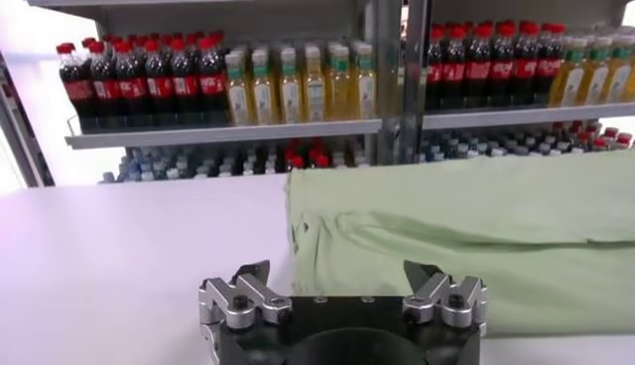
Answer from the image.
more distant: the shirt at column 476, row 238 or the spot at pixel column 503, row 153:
The spot at pixel column 503, row 153
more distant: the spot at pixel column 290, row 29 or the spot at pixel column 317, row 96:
The spot at pixel column 290, row 29
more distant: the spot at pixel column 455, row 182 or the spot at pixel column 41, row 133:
The spot at pixel column 41, row 133
